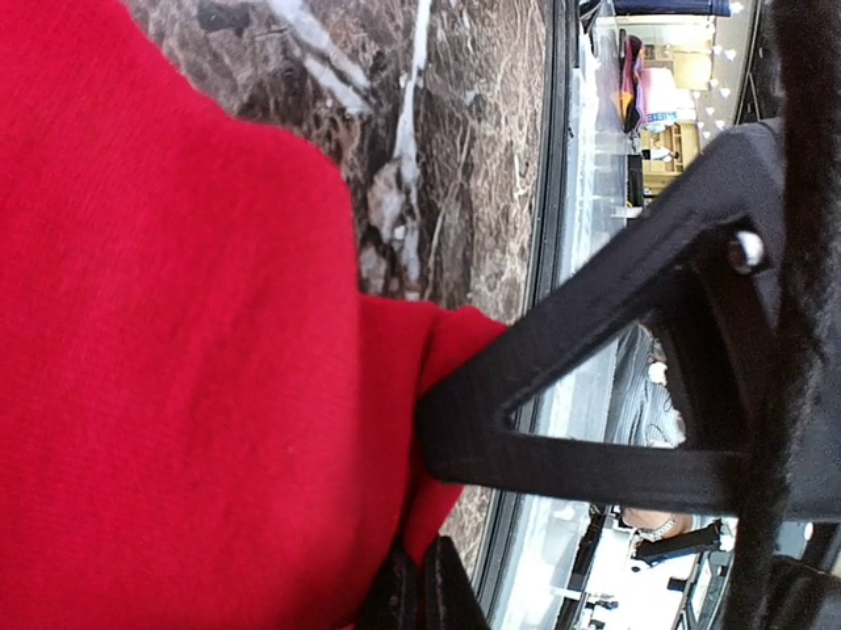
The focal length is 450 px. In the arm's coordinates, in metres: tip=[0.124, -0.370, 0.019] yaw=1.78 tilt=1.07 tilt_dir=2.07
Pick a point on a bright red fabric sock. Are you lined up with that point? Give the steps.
Bright red fabric sock: pixel (212, 469)
Spot straight below the gripper: (419, 551)
Gap right in the image ≈ -0.046 m
Gap up in the image ≈ 0.043 m
Image right, in the arm's axes = (cos(yaw), sin(yaw)) = (cos(1.78), sin(1.78)) = (-0.208, 0.978)
Image up, in the arm's axes = (-sin(yaw), cos(yaw)) = (-0.978, -0.208)
Move = gap right · image right + gap up · image up = -0.046 · (-0.208, 0.978) + 0.043 · (-0.978, -0.208) = (-0.032, -0.054) m
Target = tip + move = (0.124, -0.370) + (-0.032, -0.054) = (0.092, -0.424) m
Length of the move = √((-0.032)² + (-0.054)²) = 0.063 m
Lined up (within 0.02 m)? 0.063 ≥ 0.02, so no
